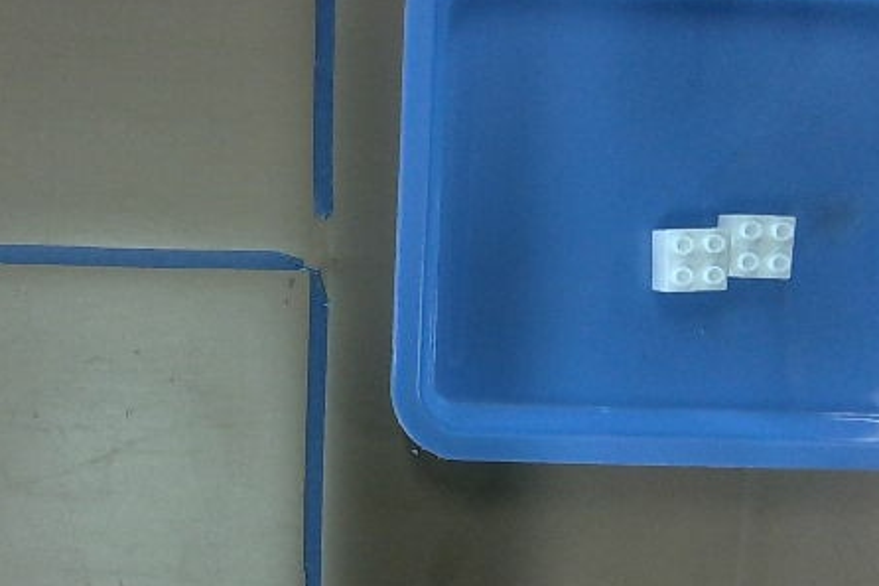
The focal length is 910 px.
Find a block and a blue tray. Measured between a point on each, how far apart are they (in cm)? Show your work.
Block: pixel (688, 255), depth: about 46.4 cm
Blue tray: pixel (617, 81), depth: about 47.4 cm
Gap in the image plane: about 9.7 cm
Depth gap = 47.4 - 46.4 = 1.0 cm
Total distance = sqrt(gap in the image plane^2 + depth gap^2) = sqrt(9.7^2 + 1.0^2) = 9.8 cm
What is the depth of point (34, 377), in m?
0.487
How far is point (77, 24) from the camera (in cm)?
46.7
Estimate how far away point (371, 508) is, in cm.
49.9
